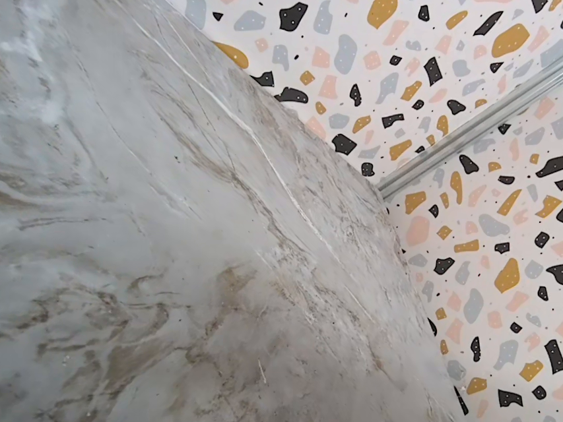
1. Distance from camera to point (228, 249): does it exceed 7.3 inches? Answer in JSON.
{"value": true}
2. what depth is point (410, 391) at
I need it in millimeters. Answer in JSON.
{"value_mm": 535}
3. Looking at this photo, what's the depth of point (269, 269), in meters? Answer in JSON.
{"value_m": 0.428}
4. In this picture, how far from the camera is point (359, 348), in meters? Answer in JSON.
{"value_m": 0.487}
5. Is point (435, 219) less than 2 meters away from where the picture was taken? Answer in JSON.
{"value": true}
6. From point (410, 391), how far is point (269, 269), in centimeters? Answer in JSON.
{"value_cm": 26.6}
